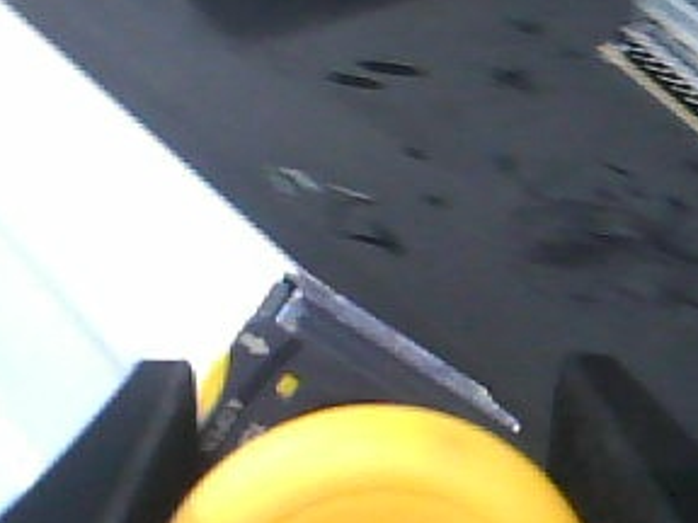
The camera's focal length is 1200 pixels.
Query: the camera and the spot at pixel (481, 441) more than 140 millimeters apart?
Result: no
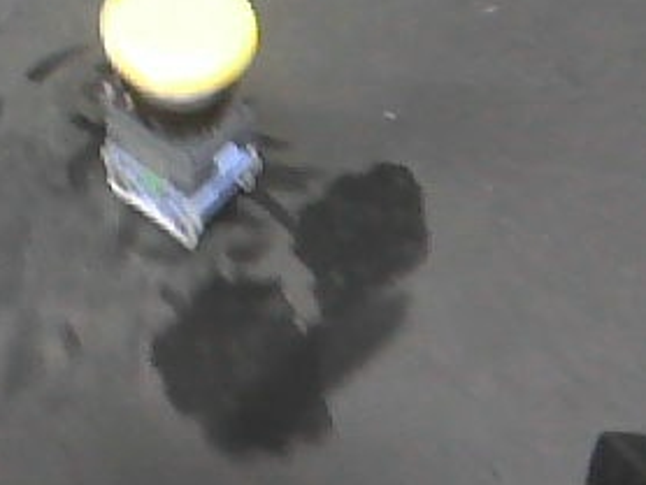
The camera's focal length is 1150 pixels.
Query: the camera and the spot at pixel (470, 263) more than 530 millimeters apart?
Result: no
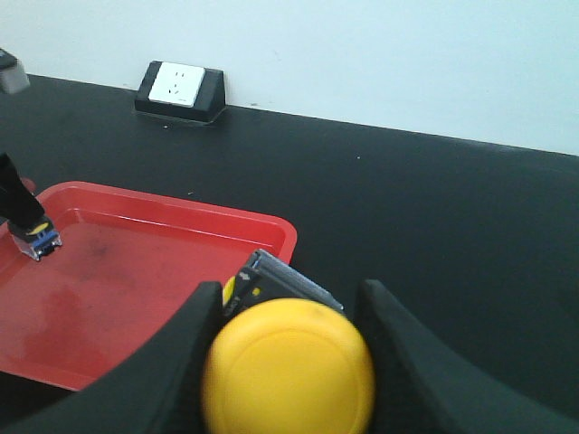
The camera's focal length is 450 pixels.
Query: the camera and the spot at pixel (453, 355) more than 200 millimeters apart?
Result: no
